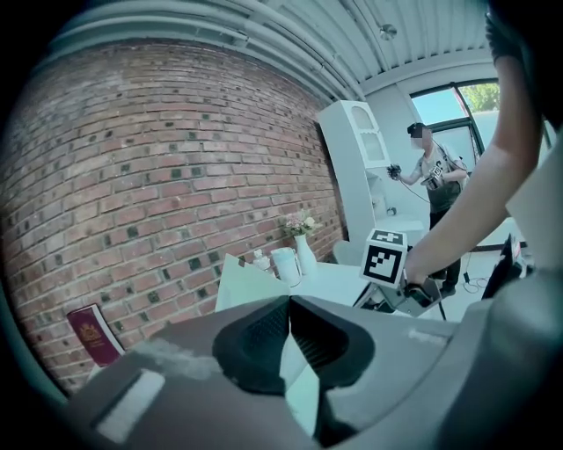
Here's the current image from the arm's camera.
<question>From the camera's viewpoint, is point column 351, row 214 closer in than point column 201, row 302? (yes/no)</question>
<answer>No.</answer>
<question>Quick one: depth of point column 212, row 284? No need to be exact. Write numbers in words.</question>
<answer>Forty-six centimetres.</answer>
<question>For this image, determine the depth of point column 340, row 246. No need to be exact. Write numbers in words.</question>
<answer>Eighty-six centimetres.</answer>
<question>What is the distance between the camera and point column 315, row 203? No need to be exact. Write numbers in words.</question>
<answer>Ninety-one centimetres.</answer>
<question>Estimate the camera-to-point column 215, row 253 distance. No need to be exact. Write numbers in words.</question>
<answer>Forty-eight centimetres.</answer>
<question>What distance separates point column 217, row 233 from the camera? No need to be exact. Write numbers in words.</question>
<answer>Forty-nine centimetres.</answer>
